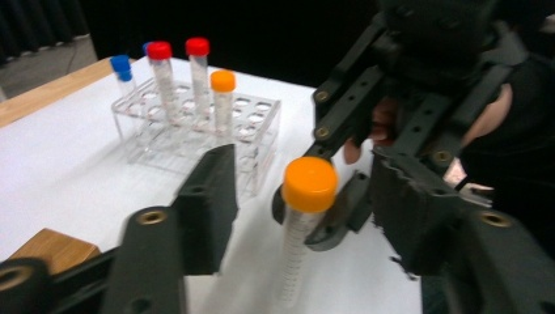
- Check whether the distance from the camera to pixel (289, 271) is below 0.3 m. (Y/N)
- Y
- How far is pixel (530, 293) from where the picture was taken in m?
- 0.045 m
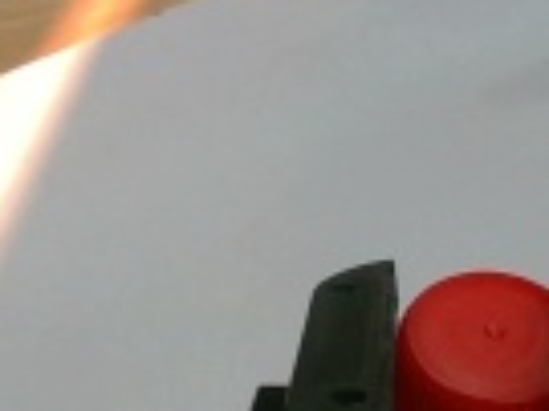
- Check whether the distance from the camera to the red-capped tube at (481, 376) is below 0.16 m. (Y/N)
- Y
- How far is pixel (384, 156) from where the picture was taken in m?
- 0.332 m
